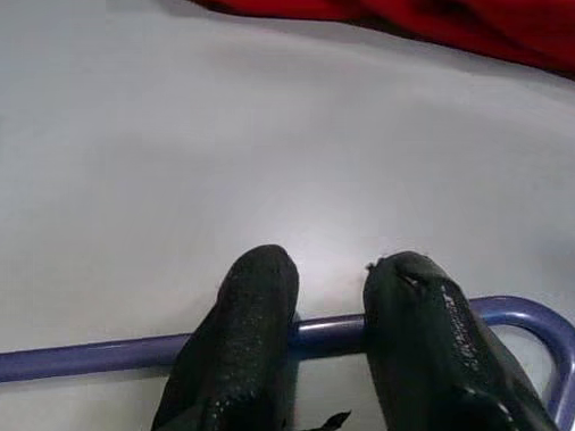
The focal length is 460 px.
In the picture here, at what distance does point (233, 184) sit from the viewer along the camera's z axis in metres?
0.15

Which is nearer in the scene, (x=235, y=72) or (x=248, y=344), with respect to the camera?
(x=248, y=344)

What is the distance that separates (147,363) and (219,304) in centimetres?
4.1

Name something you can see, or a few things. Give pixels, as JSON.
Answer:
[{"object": "blue hanger", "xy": [94, 355]}]

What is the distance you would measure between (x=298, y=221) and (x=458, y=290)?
67 millimetres

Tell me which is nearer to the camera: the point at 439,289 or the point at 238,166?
the point at 439,289

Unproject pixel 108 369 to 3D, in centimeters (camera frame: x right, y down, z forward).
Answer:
(-4.3, 3.6, 10.8)

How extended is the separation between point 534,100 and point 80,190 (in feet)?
0.56

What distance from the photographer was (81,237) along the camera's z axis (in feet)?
0.47

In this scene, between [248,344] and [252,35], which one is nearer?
[248,344]

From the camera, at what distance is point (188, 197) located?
5.88 inches

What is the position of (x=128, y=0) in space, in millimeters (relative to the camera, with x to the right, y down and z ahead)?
(-96, -129, 283)

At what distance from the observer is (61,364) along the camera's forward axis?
109 millimetres

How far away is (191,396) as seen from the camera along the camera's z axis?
6.2 cm

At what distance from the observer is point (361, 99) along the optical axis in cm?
18.5

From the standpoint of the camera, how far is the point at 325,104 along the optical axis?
0.607 ft

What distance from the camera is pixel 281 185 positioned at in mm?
150

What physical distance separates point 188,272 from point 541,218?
10.2 cm
